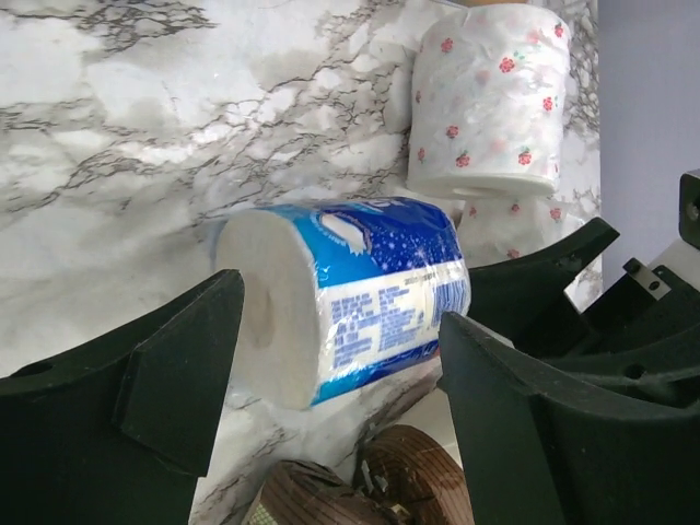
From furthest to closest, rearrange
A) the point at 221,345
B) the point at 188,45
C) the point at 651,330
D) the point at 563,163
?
the point at 563,163 > the point at 188,45 > the point at 651,330 > the point at 221,345

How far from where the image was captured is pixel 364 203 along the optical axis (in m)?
0.232

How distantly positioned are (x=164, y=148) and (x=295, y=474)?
0.201 m

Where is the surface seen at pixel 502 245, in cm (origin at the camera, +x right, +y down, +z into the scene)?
(11.8, -1.8, 33.6)

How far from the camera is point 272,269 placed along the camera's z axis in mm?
201

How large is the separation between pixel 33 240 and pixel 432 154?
0.239 m

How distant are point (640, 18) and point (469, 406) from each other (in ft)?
2.157

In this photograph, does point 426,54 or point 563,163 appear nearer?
point 426,54

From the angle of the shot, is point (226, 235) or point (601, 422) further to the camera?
point (226, 235)

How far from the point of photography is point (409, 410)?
0.353m

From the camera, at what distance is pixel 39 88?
0.195 m

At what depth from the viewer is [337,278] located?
0.189 meters

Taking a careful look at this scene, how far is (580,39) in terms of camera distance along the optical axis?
539 mm

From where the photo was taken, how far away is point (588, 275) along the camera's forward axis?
624mm

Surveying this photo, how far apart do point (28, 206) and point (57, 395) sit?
0.177m

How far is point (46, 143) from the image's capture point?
0.198m

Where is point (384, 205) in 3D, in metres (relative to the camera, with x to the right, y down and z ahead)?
(0.017, -0.035, 0.238)
